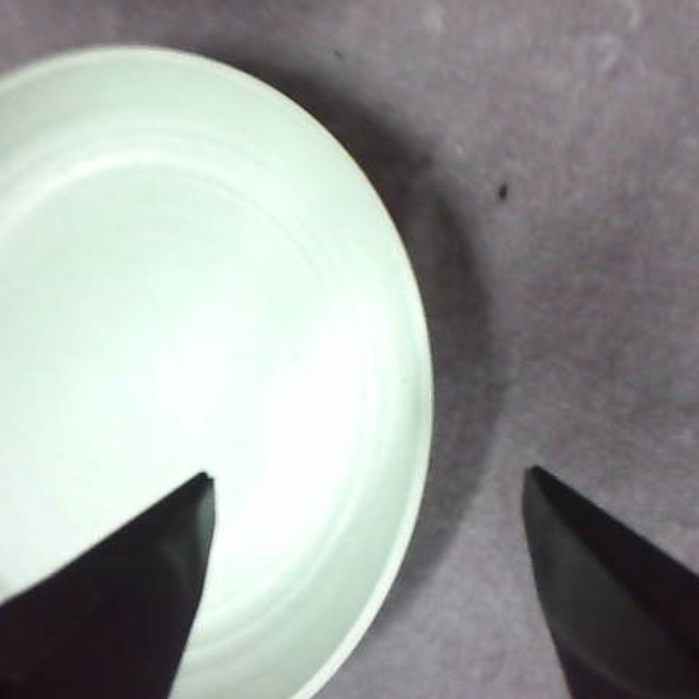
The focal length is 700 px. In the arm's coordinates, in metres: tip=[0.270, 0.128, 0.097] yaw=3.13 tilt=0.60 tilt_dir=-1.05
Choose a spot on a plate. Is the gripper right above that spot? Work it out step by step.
Plate: pixel (138, 281)
Spot straight below the gripper: (431, 475)
Gap right in the image: about -0.096 m
Gap up in the image: about 0.055 m
Image right, in the arm's axes = (cos(yaw), sin(yaw)) = (cos(3.13), sin(3.13)) = (-1.000, 0.012)
Image up, in the arm's axes = (-sin(yaw), cos(yaw)) = (-0.012, -1.000)
Move = gap right * image right + gap up * image up = -0.096 * (-1.000, 0.012) + 0.055 * (-0.012, -1.000) = (0.095, -0.056) m
New position = tip + move = (0.270, 0.128) + (0.095, -0.056) = (0.365, 0.072) m
Length of the move = sqrt(0.095^2 + (-0.056)^2) = 0.110 m
Lined up (within 0.02 m)? 0.110 >= 0.02, so no
